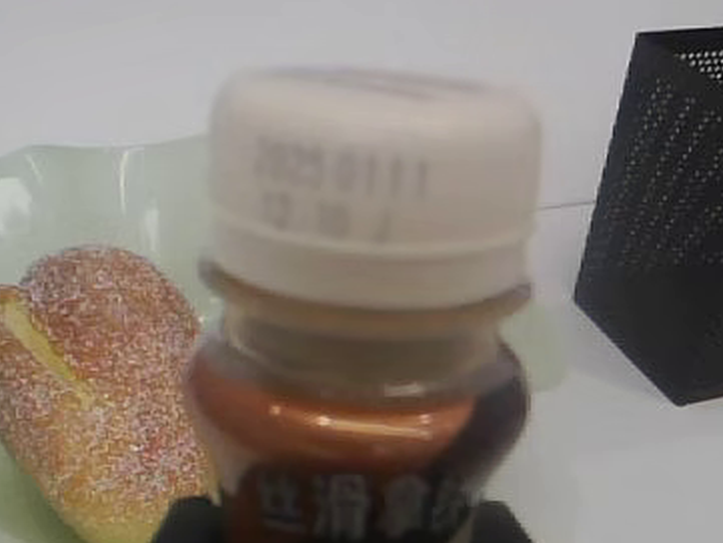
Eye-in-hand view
Prompt: please estimate depth for the spot at column 51, row 203
[cm] Just the number.
Response: 34.5

Prompt: please estimate depth for the spot at column 23, row 509
[cm] Just the number.
Response: 26.9

Prompt: please estimate depth for the spot at column 609, row 535
[cm] Just the number.
Response: 29.1

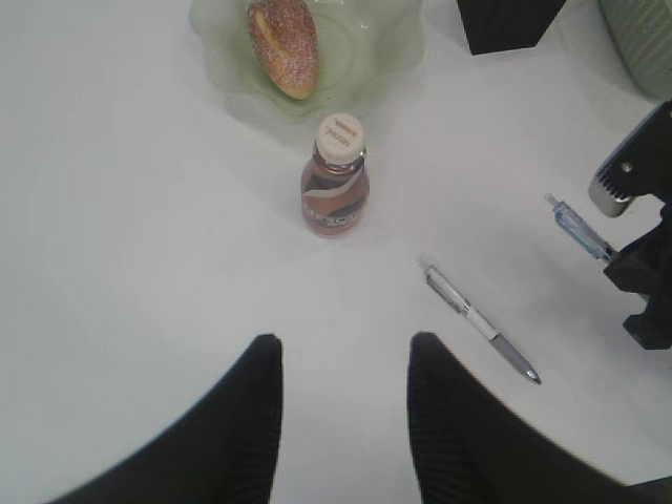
Prompt: please estimate depth for the spot at column 77, row 63
[cm] Just the number.
Response: 52.2

Prompt: please estimate depth for the spot at column 300, row 154
[cm] Just the number.
Response: 50.7

Prompt: please estimate depth for the spot at column 288, row 172
[cm] Just the number.
Response: 50.2

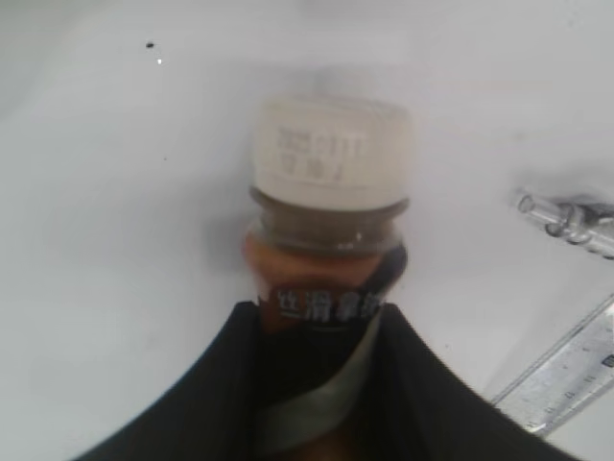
Prompt: please estimate depth for the spot at column 424, row 260
[cm] Just the number.
Response: 14.8

Prompt: please estimate depth for the spot at column 474, row 365
[cm] Just the number.
Response: 16.6

Prompt: please estimate depth for the spot at column 500, row 95
[cm] Just the number.
Response: 12.4

